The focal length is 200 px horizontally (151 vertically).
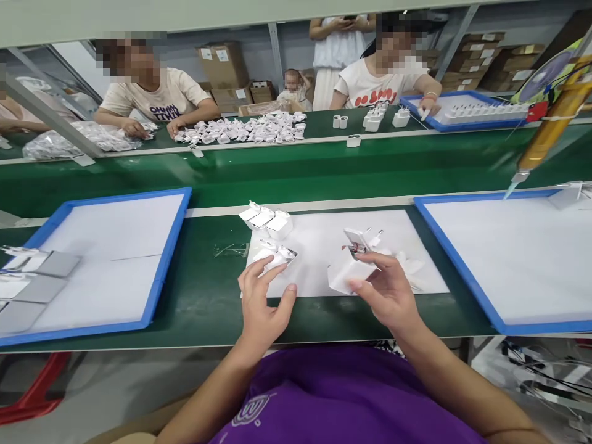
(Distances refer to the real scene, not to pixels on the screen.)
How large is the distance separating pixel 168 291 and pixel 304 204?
1.238ft

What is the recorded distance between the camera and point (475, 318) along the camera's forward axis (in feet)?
1.111

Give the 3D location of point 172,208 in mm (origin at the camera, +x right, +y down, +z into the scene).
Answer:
(-315, -44, 518)

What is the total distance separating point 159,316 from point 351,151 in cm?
84.0

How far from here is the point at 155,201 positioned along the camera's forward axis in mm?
540

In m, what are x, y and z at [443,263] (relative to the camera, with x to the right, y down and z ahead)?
(0.287, 0.109, 0.384)

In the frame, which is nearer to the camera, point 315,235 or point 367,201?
point 315,235

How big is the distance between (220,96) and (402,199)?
297.6cm

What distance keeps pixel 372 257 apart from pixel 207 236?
0.399 m

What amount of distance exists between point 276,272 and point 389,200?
0.396 m

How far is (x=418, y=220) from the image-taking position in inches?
17.97

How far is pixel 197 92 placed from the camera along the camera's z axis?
952 mm

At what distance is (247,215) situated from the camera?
42.7cm

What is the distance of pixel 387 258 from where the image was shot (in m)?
0.229

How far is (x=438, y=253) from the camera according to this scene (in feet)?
1.294

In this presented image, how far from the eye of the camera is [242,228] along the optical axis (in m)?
0.500

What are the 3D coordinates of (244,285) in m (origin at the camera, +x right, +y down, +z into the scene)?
(-0.073, 0.120, 0.286)

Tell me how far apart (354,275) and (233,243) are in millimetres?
322

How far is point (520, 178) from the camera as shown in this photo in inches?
12.79
